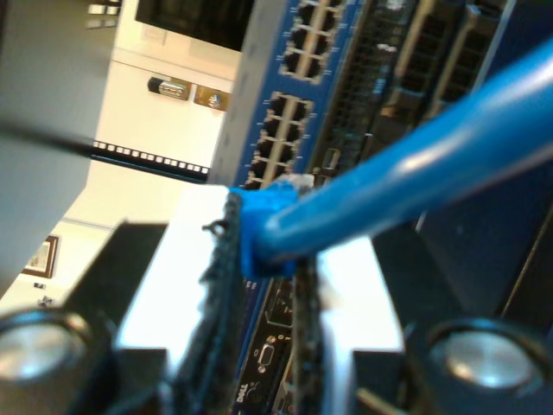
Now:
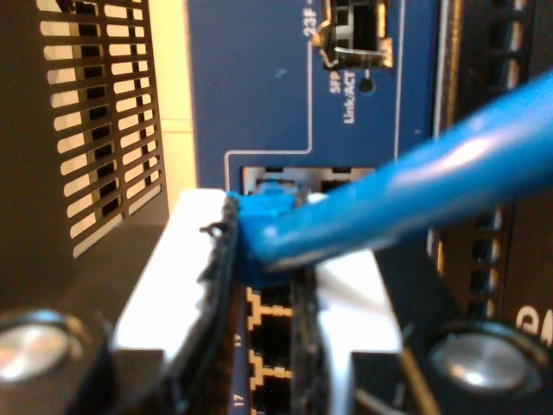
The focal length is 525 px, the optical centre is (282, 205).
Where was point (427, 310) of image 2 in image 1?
on the gripper
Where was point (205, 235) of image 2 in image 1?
moved
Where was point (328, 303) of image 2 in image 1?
moved
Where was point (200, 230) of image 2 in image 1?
moved
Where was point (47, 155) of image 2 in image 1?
out of view
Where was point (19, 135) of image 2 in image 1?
out of view
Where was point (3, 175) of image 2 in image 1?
out of view
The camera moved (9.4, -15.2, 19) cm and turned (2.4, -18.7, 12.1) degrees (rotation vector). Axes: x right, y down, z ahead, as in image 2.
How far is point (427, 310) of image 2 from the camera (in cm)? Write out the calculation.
Match in image 1: it moves with the camera, so can't triangulate
Depth ~ 7.2 cm
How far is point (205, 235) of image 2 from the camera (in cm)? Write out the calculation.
Match in image 1: it moved, so can't triangulate
Depth ~ 9.0 cm
